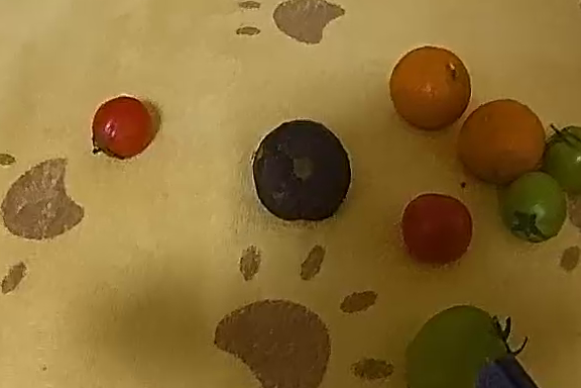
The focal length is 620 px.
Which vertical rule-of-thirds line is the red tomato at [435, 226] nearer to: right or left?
right
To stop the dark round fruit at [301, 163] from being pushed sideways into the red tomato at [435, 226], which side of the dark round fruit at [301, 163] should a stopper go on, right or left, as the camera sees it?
right
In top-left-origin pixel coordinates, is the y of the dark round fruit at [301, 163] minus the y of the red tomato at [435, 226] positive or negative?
negative
